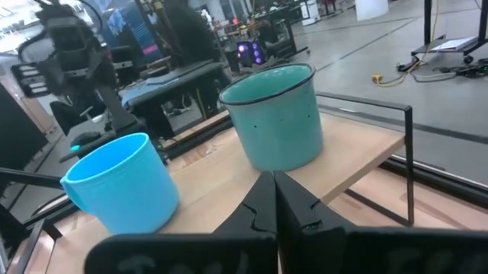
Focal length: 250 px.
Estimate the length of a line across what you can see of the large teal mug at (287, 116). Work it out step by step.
Real size ≈ 9.4 cm
Endpoints: (233, 123), (319, 113)
Apparent size = √((319 − 233)² + (123 − 113)²) = 87 px
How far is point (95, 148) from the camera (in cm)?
97.7
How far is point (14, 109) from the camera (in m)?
3.444
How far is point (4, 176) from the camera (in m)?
0.596
